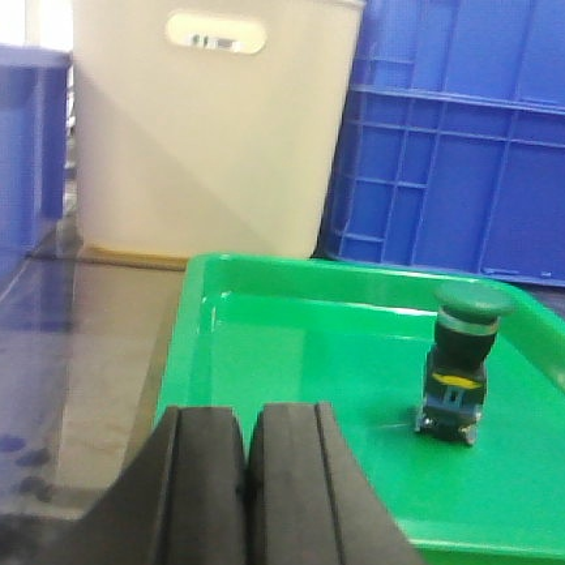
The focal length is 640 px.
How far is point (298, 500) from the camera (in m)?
0.083
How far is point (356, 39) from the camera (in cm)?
56.8
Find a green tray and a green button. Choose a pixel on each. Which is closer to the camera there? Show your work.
Green tray: at (300, 392), depth ≈ 36.2 cm
Green button: at (462, 366), depth ≈ 31.3 cm
Compare the depths: 31.3 < 36.2
Closer: green button
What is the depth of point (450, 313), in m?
0.309
